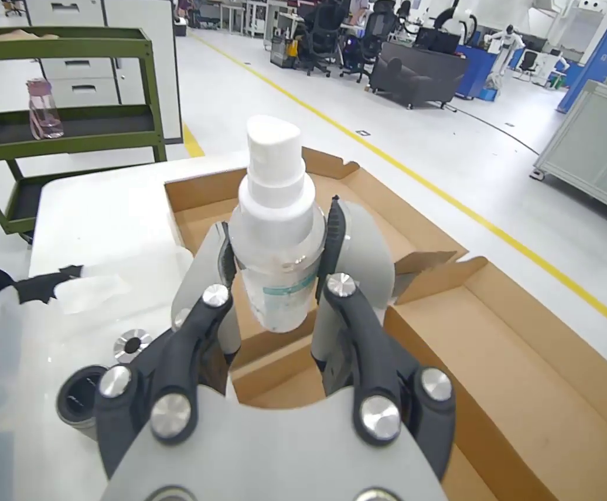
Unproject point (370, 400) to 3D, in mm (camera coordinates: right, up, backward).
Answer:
(14, -32, -63)

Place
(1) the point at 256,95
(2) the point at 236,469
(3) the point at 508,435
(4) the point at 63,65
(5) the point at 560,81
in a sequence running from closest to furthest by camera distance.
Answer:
(2) the point at 236,469 → (3) the point at 508,435 → (4) the point at 63,65 → (1) the point at 256,95 → (5) the point at 560,81

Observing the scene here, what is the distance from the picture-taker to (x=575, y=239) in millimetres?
1623

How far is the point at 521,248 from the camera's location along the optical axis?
1.49m

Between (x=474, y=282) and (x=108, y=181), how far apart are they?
0.71 m

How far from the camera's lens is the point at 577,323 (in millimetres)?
1188

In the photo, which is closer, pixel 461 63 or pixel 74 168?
pixel 74 168

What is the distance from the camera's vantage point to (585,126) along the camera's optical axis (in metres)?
1.69

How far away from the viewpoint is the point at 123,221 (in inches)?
18.77

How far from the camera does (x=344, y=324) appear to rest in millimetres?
84

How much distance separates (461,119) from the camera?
2938 millimetres

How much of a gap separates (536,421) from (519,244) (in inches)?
60.76

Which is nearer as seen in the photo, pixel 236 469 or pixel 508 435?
pixel 236 469

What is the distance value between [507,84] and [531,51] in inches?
23.11

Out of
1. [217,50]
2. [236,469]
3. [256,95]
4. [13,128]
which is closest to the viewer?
[236,469]

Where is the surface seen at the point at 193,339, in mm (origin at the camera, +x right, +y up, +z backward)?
(-30, -24, -76)

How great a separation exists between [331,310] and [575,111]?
2573 mm

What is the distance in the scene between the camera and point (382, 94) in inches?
128.04

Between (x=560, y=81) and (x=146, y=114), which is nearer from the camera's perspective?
(x=146, y=114)

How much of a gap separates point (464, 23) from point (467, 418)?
11.464 feet

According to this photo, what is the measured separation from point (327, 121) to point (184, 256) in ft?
7.92

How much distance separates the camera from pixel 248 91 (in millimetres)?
2721

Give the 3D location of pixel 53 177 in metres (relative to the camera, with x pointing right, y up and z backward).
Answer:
(-1.201, 0.344, -1.210)
